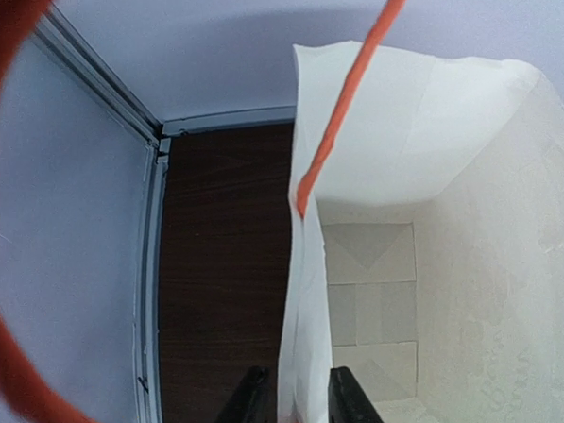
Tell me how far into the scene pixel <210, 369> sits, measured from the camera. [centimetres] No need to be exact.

Around 34 centimetres.

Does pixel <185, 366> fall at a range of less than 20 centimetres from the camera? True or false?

false

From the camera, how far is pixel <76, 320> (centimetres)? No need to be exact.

29 centimetres or so.

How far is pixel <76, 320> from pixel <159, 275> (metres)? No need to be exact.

0.12 metres or so.

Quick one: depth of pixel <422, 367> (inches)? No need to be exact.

It's roughly 11 inches from the lens.

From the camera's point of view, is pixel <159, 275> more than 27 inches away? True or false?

false

